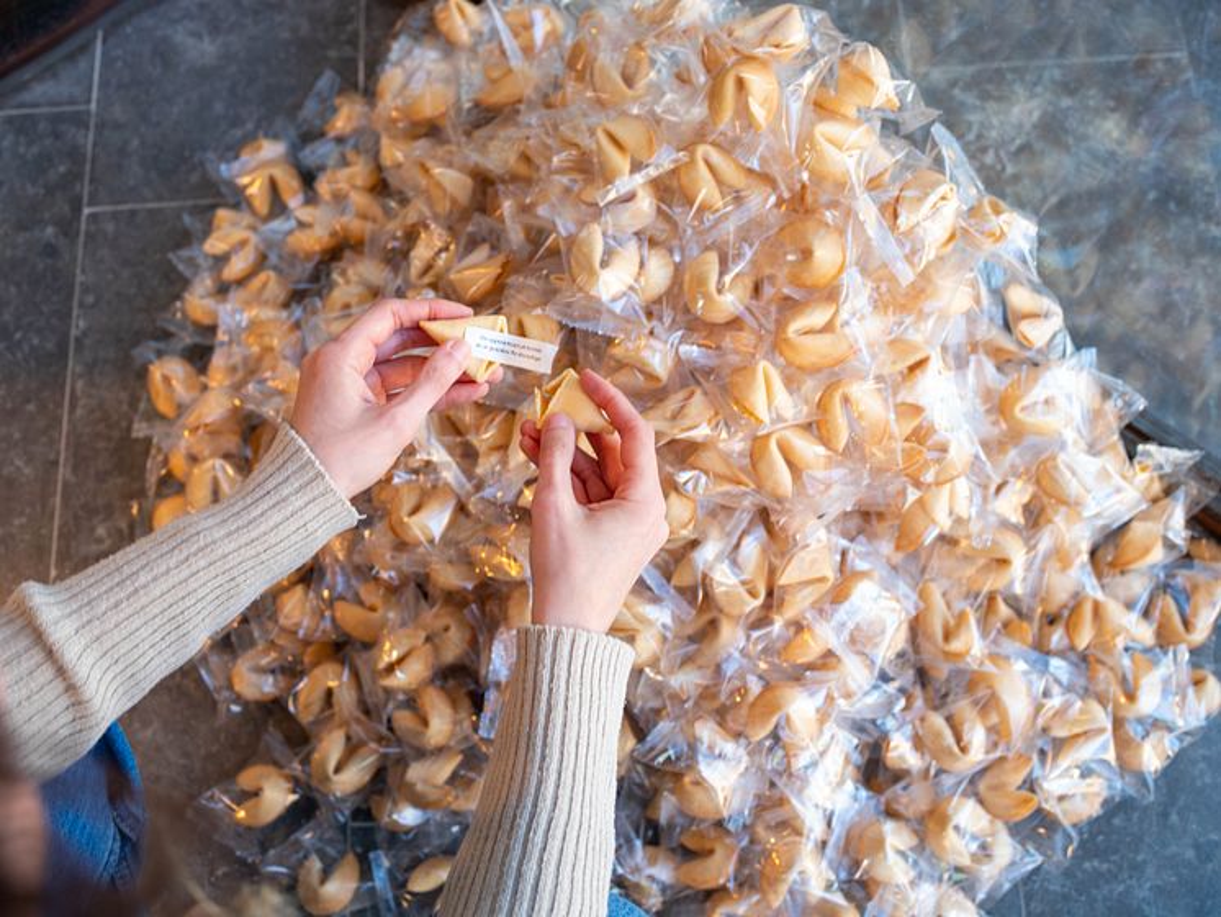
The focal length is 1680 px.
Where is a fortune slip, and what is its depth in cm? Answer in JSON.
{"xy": [511, 349], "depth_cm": 102.6}
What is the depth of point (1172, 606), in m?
1.209
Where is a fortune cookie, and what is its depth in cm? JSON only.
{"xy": [716, 177], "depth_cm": 107.2}
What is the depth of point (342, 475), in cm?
96.8
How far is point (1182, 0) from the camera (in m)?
1.307
